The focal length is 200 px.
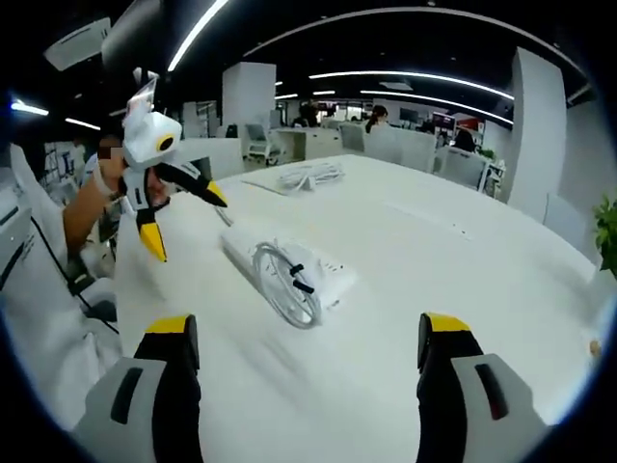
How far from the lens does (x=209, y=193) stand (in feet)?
0.968

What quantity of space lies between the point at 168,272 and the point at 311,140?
125.22 inches

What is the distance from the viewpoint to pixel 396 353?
165mm

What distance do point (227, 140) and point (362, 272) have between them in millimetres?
2255

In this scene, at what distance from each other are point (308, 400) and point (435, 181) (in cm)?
91.4

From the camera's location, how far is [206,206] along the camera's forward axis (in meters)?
0.465

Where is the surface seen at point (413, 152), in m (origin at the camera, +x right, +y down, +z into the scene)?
(0.638, -0.468, 1.054)

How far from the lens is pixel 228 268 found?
0.908ft

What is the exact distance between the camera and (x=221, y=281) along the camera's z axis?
0.831ft

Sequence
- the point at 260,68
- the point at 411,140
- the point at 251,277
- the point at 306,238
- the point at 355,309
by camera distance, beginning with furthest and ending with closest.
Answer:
the point at 260,68
the point at 411,140
the point at 306,238
the point at 251,277
the point at 355,309

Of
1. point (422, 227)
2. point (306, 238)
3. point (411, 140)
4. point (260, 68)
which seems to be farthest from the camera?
point (260, 68)

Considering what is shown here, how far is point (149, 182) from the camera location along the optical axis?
9.38 inches

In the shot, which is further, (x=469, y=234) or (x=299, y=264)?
(x=469, y=234)

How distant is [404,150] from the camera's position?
1.098 metres

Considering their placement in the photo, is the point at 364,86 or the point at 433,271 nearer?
the point at 433,271

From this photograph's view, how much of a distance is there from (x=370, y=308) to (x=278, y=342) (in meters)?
0.113

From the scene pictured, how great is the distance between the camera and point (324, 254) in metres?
0.309

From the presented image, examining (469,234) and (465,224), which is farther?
(465,224)

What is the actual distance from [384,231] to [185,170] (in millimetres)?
370

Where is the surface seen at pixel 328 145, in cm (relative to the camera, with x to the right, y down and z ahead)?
(30.7, -127.4, 286.3)

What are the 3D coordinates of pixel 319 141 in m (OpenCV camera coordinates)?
(0.183, -1.380, 2.955)

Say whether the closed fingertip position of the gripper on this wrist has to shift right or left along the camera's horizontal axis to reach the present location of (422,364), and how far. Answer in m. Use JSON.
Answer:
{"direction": "right", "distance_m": 0.040}

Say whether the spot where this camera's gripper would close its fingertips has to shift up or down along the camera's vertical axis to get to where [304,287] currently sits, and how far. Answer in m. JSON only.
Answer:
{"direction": "up", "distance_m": 0.021}

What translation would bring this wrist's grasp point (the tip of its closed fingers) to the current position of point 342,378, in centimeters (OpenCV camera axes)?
(2.0, 8.0, 2.0)

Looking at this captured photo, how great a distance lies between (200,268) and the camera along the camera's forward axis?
272 millimetres

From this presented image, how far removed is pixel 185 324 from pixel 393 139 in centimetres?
137.1

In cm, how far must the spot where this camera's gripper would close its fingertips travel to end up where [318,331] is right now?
8.4
